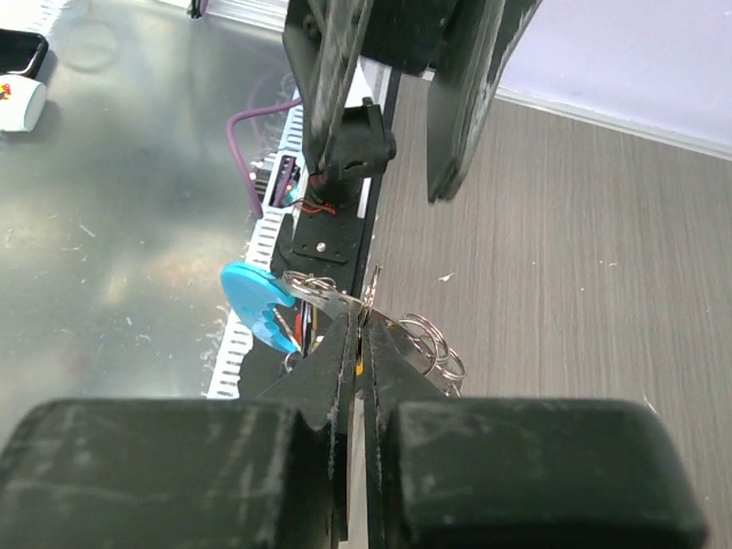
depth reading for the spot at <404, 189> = 59.5 cm
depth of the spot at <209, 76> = 61.0 cm
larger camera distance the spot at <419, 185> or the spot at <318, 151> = the spot at <419, 185>
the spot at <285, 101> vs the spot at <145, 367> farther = the spot at <285, 101>
